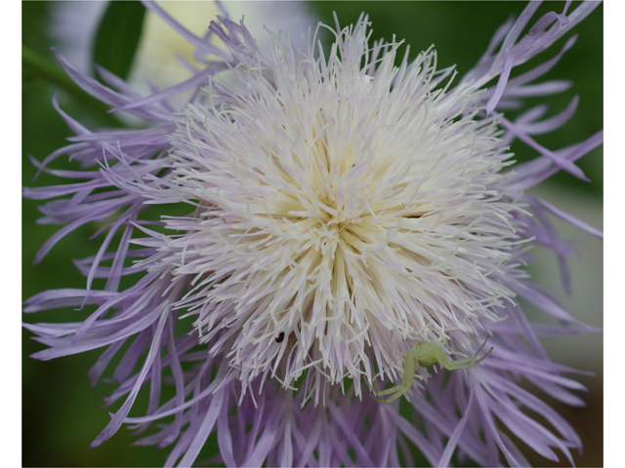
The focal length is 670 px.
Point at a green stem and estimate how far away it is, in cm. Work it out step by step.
Position in the image: (65, 83)
Edge pixels: (21, 51), (122, 126)
Size in the image = √((122 - 21)² + (126 - 51)²) = 126 px
Actual size ≈ 2.5 cm
Distance = focal length · actual size / size in the image = 670 · 2.5 / 126 = 13.3 cm
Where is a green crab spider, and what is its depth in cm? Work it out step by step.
Position in the image: (426, 361)
Edge pixels: (371, 389), (487, 339)
Size in the image = √((487 - 371)² + (389 - 339)²) = 126 px
Actual size ≈ 1.8 cm
Distance = focal length · actual size / size in the image = 670 · 1.8 / 126 = 9.6 cm
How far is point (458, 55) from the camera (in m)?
0.180
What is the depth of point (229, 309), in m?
0.097
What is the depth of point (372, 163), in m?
0.097
